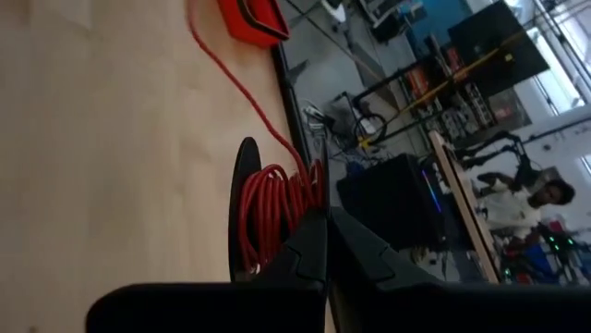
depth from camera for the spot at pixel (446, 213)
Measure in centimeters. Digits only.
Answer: 233.2
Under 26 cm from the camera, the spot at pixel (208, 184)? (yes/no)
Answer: no
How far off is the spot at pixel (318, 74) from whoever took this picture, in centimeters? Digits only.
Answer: 278.7
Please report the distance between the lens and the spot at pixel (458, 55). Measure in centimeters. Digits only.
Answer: 229.7
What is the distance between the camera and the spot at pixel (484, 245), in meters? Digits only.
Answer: 1.995
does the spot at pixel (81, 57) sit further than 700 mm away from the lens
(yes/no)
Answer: no
